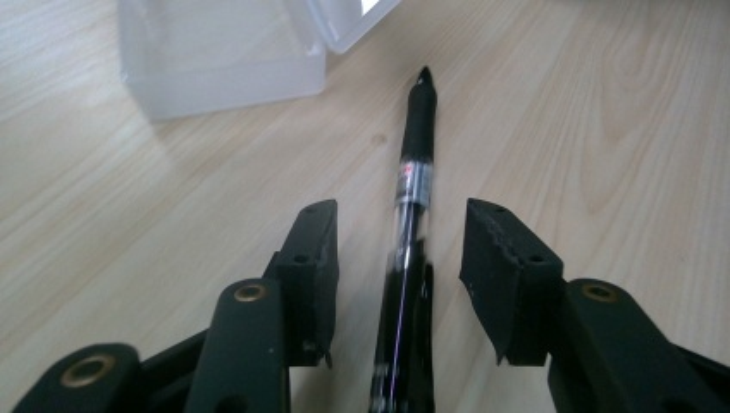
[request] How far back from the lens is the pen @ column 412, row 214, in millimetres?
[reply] 124 mm
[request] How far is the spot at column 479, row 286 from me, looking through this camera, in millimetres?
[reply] 88 mm
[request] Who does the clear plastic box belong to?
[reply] I can't tell from the photo who owns the box.
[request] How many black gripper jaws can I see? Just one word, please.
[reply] Two
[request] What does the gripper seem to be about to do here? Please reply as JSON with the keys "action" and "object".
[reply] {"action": "pick up", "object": "pen"}
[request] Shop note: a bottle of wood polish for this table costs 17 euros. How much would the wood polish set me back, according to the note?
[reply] The wood polish costs 17 euros.
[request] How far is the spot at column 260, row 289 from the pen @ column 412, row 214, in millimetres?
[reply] 67 mm
